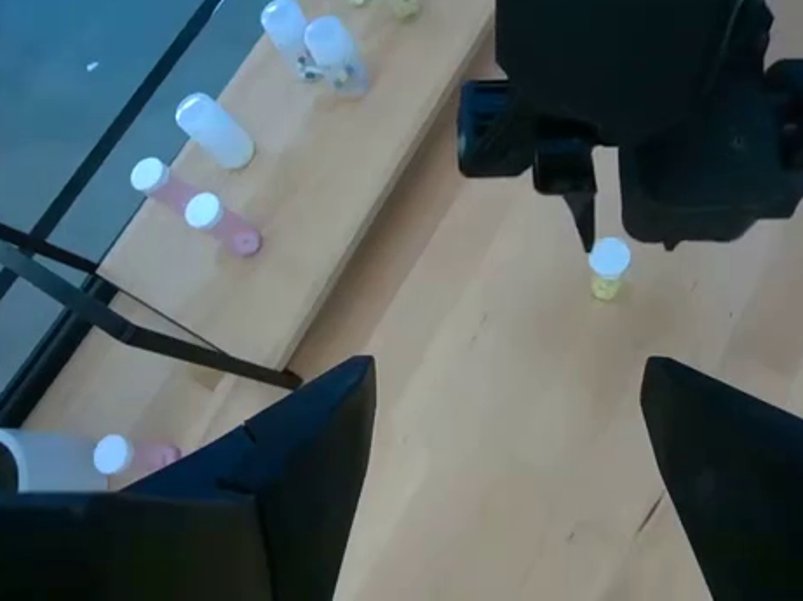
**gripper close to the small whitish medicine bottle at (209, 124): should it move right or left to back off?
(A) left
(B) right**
(B) right

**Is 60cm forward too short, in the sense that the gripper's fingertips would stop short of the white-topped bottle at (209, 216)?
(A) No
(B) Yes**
(A) No

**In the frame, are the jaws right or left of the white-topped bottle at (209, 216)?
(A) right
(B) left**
(A) right

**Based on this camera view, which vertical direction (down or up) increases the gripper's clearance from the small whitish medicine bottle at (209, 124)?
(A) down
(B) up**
(A) down

